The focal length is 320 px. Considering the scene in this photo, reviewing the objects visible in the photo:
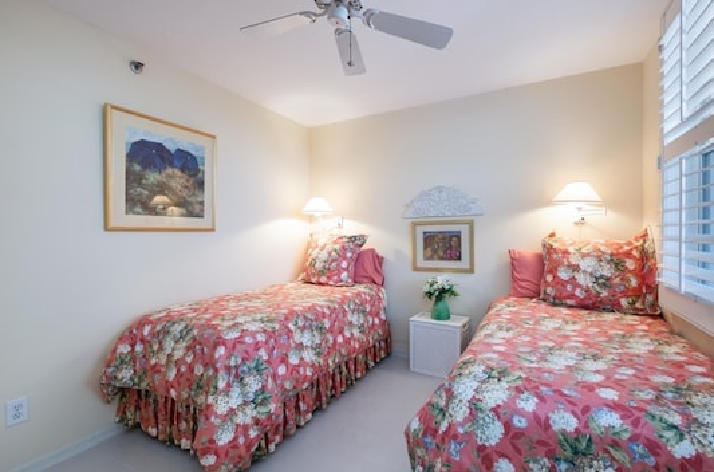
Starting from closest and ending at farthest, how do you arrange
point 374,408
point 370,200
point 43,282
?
point 43,282
point 374,408
point 370,200

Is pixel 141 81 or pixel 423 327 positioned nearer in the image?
pixel 141 81

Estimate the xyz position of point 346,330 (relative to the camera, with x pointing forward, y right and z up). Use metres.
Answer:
(2.40, -0.08, -0.72)

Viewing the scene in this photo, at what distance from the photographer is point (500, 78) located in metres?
2.55

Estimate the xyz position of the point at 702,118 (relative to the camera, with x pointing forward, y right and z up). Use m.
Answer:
(1.30, 1.46, 0.49)

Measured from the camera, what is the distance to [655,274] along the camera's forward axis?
1.86 m

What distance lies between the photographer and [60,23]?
73.1 inches

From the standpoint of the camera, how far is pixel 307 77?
253 cm

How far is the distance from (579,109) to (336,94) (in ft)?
6.49

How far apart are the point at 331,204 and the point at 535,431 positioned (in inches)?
116

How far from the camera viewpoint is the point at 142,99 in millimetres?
2221

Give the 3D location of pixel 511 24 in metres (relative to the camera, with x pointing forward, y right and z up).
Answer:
(1.89, 0.92, 1.26)

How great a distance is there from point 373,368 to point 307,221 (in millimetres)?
1731

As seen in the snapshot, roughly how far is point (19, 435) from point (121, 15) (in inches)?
90.7

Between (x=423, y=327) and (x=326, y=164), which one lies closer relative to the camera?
(x=423, y=327)

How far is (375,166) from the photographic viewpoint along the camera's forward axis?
332 centimetres

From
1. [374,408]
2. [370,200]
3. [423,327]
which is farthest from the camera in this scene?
[370,200]

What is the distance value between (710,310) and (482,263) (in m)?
1.63

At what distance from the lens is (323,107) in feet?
10.4

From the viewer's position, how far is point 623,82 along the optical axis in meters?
2.30

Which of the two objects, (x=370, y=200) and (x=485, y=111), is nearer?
(x=485, y=111)

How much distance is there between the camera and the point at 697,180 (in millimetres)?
1447

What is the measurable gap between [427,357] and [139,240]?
234 centimetres
